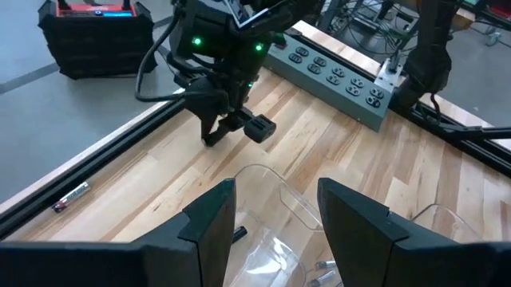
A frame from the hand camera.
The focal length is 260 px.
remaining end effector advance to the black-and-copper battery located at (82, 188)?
22.0 centimeters.
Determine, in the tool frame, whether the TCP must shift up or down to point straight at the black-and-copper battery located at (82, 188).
Down.
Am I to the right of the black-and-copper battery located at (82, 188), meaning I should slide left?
Yes.
